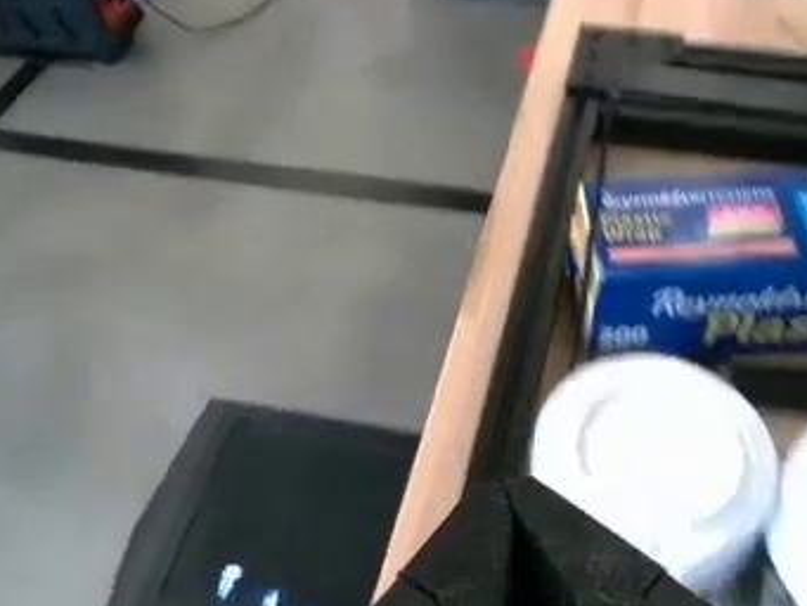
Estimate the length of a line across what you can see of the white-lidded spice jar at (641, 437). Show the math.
Actual size ≈ 4.3 cm
Edges: (564, 380), (762, 526)
Size in pixels = sqrt((762 - 564)^2 + (526 - 380)^2) = 246 px
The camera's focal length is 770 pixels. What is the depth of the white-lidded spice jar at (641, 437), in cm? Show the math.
Depth = focal length * actual size / size in pixels = 770 * 4.3 / 246 = 13.5 cm
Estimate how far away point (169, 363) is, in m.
1.368
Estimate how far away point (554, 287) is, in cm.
33.6
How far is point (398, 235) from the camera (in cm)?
152.5
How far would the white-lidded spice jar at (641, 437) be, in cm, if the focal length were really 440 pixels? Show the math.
Depth = focal length * actual size / size in pixels = 440 * 4.3 / 246 = 7.7 cm
